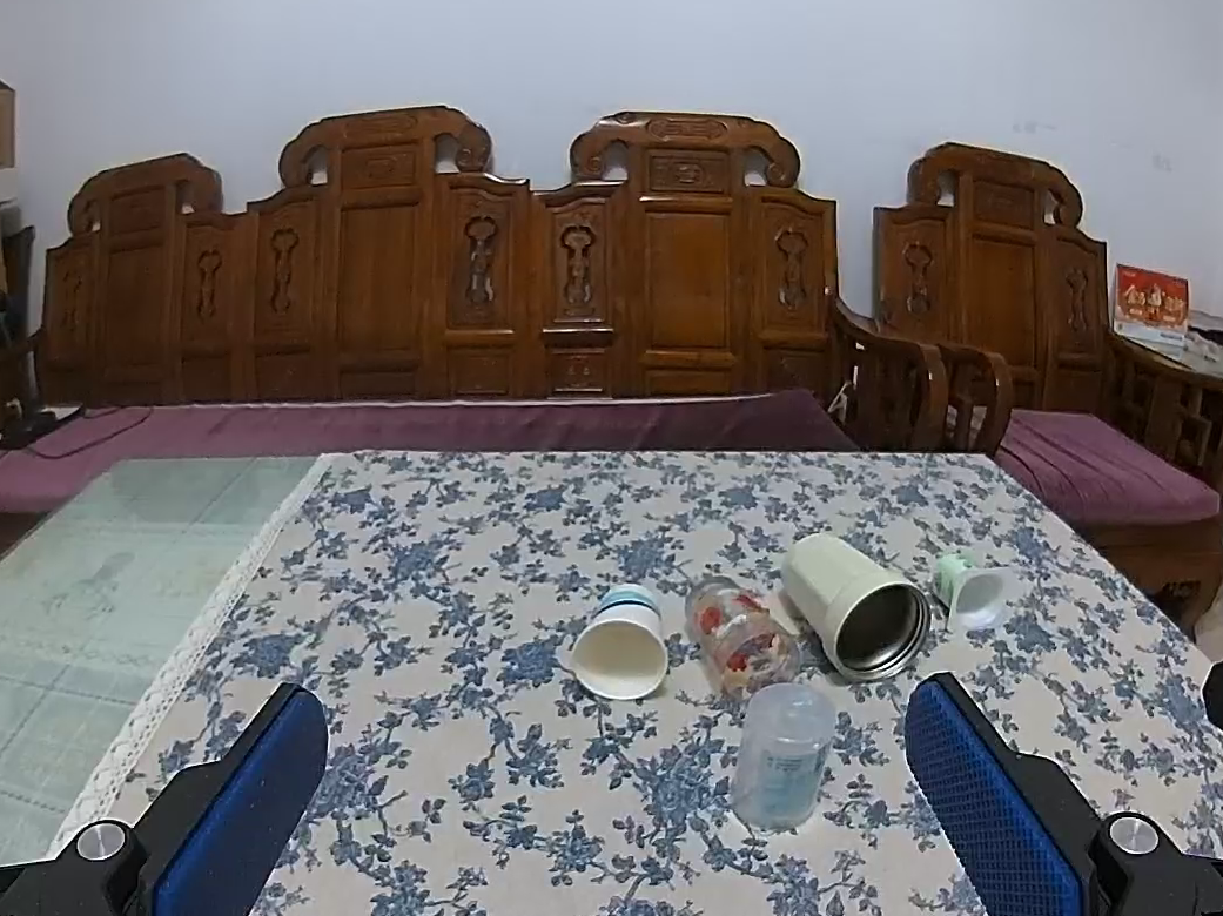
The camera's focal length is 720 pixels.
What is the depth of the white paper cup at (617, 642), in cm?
53.2
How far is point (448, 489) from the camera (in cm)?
87.4
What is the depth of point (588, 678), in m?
0.537
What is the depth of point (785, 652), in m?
0.576
